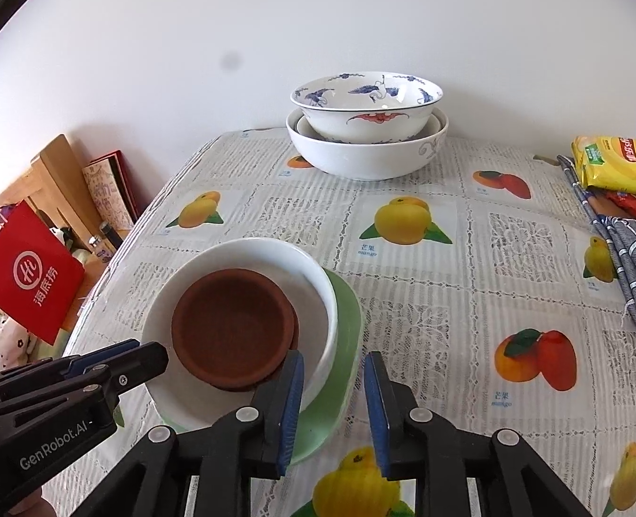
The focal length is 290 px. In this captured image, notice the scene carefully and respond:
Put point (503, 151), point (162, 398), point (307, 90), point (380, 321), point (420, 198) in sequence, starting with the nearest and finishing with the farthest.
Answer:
point (162, 398) < point (380, 321) < point (420, 198) < point (307, 90) < point (503, 151)

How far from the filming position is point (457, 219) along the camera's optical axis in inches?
10.78

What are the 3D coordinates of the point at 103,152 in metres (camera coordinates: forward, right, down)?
(0.580, -0.568, -0.295)

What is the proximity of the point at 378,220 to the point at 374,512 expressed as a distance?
250 millimetres

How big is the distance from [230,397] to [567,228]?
382 millimetres

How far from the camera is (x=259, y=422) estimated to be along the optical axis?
0.231ft

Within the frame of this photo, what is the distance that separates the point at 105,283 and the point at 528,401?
0.458 m

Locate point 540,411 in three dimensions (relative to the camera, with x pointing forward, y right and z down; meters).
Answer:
(0.146, 0.165, 0.110)

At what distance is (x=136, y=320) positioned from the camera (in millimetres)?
251

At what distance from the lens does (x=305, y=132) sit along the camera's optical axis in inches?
12.91

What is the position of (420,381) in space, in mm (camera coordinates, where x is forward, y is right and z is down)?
(183, 73, 86)

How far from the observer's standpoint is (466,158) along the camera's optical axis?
0.360 meters

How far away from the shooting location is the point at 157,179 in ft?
2.048

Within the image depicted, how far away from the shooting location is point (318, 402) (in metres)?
0.149

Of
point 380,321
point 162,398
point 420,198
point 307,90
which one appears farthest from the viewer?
point 307,90

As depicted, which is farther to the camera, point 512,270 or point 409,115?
point 409,115

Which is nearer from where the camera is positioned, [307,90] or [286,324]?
[286,324]

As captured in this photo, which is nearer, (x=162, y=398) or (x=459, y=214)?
(x=162, y=398)

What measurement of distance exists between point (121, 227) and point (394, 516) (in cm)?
84.6

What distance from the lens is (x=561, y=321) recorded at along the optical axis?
18.7 cm

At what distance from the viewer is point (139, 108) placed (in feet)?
1.598

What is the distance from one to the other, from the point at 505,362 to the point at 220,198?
1.177 feet

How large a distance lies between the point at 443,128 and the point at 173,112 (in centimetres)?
50.1
